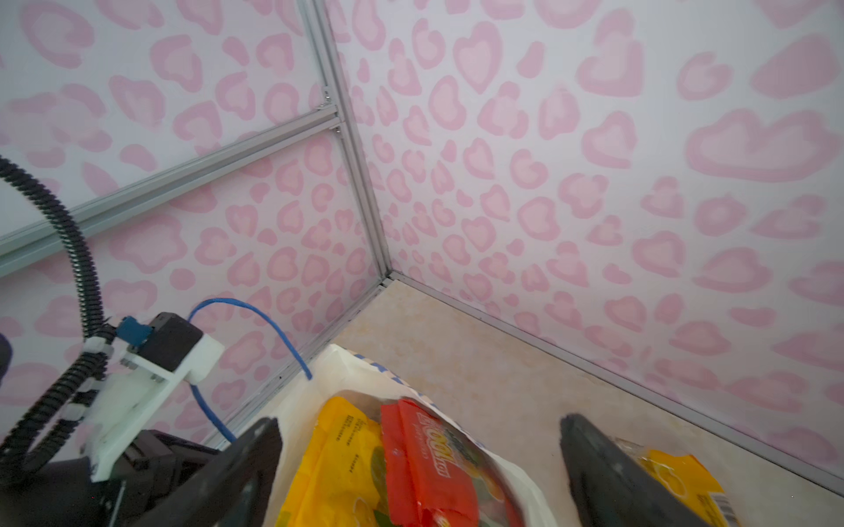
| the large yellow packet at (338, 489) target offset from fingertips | 0.069 metres left, 0.195 metres down, 0.088 metres forward |
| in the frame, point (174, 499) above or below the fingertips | below |
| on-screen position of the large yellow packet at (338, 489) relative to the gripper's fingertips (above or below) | below |
